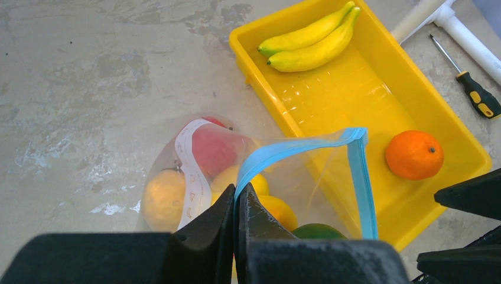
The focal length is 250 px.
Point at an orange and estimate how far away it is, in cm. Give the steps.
Pixel: (414, 154)
Endpoints: (414, 130), (414, 180)
Span in pixels = 180 − 130 = 50 px
Real span ≈ 7.2 cm
Depth = focal length × real span / span in pixels = 250 × 7.2 / 50 = 36.0 cm
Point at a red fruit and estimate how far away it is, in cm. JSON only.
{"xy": [210, 148], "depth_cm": 31.3}
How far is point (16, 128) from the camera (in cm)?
33.8
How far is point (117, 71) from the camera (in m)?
0.384
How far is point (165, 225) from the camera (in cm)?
28.1
